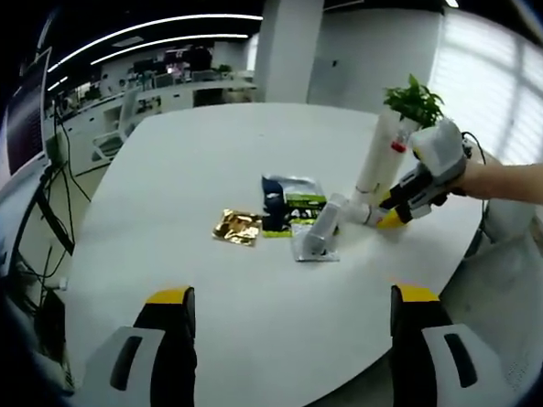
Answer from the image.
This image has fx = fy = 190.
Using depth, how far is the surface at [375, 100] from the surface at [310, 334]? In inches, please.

114.5 inches

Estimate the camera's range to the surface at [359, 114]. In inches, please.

46.3 inches

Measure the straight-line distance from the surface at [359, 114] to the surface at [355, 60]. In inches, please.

75.7 inches

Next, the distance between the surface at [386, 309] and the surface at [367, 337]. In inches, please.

1.9 inches

